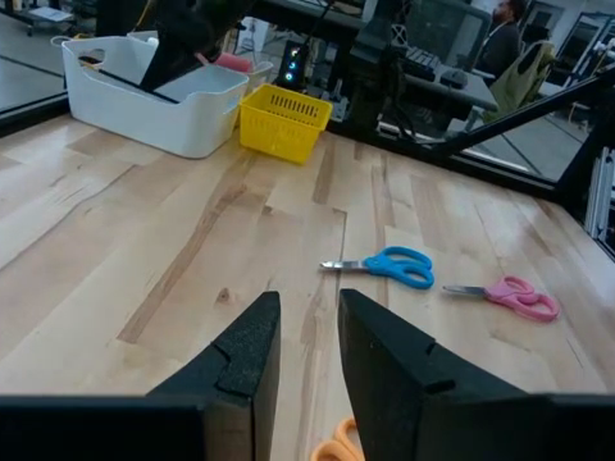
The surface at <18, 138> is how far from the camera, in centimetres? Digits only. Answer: 40.2
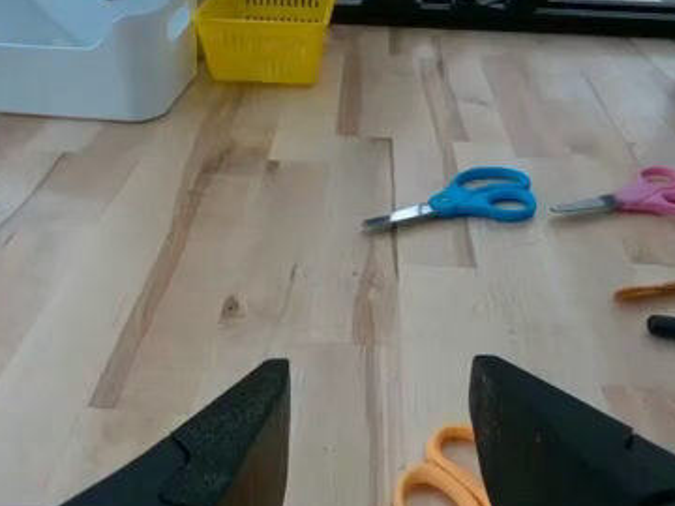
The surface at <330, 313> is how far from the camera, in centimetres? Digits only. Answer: 30.2
